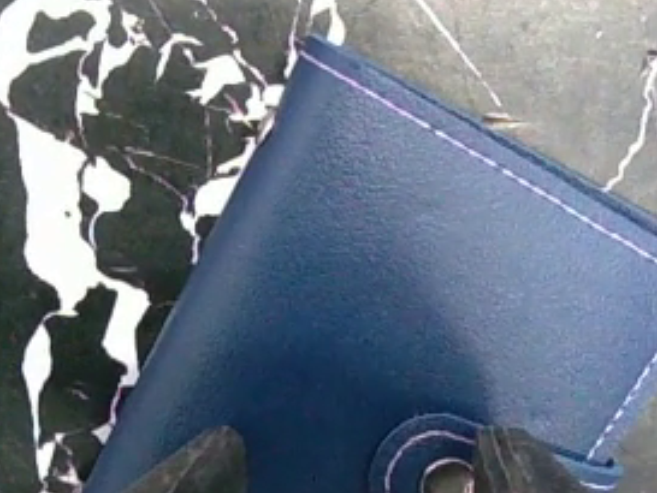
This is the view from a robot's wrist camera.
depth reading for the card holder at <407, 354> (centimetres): 15
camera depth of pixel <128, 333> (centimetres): 16
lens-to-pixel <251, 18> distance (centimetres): 15
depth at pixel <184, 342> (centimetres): 15
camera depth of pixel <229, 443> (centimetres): 14
